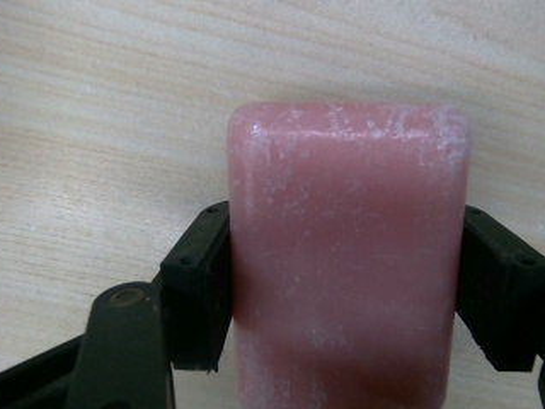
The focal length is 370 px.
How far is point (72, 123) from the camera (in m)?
0.105
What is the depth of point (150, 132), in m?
0.105
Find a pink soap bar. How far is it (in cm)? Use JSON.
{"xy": [346, 171], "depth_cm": 7.3}
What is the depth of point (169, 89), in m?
0.103
